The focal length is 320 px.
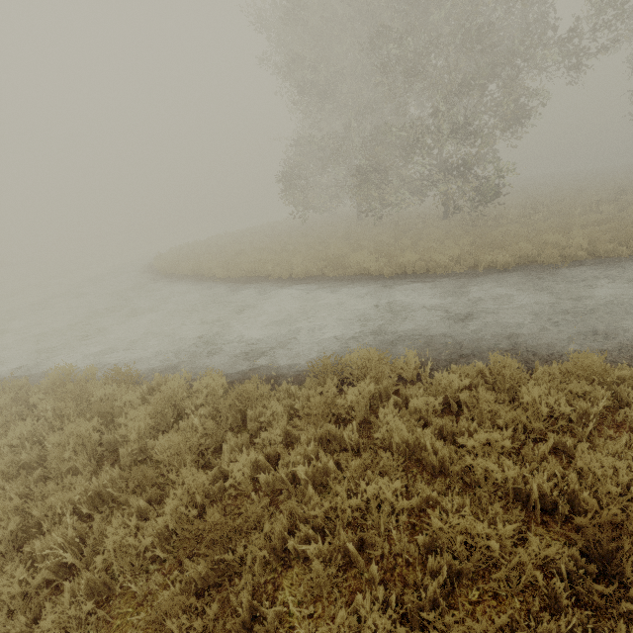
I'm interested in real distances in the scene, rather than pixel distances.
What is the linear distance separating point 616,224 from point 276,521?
48.2 feet

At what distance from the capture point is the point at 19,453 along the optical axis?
490 cm

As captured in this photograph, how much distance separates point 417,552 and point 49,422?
6334mm

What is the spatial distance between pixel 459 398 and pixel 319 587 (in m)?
3.15

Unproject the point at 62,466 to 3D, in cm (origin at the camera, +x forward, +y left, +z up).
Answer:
(436, 350, -207)

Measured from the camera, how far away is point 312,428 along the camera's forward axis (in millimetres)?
4543

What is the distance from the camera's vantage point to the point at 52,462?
4.32 meters

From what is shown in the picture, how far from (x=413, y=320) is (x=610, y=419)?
4.35 m

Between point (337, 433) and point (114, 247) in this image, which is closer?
point (337, 433)

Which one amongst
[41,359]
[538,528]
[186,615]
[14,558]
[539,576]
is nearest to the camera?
[539,576]

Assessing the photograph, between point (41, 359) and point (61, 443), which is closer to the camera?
point (61, 443)

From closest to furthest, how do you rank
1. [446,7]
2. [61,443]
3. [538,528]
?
[538,528]
[61,443]
[446,7]

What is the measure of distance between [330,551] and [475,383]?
332 cm

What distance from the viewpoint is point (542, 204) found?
1855 cm

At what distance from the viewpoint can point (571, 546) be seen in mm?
2648

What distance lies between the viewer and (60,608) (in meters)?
2.63

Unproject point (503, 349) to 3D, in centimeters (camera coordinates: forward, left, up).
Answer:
(615, -364, -64)

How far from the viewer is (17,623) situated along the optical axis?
8.90 ft

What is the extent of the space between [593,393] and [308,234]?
18921 mm

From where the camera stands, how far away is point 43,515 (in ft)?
12.0

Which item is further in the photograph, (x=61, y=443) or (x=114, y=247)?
(x=114, y=247)

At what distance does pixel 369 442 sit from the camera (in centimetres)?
437
